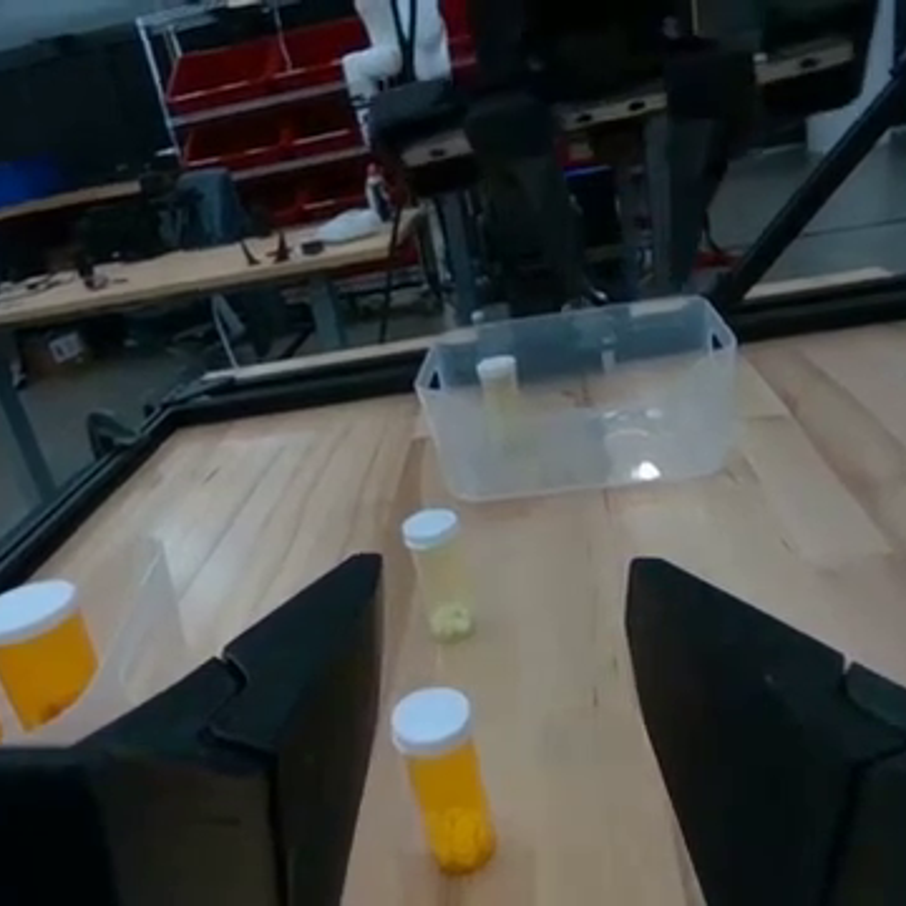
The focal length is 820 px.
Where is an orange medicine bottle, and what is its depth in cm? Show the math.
Location: (431, 721)
Edges: (413, 787), (480, 774)
Size in pixels = sqrt((480 - 413)^2 + (787 - 774)^2) = 68 px
Actual size ≈ 2.2 cm
Distance from the camera = focal length * actual size / size in pixels = 820 * 2.2 / 68 = 26.5 cm
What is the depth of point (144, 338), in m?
4.054
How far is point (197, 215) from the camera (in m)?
3.367
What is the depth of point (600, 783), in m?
0.305
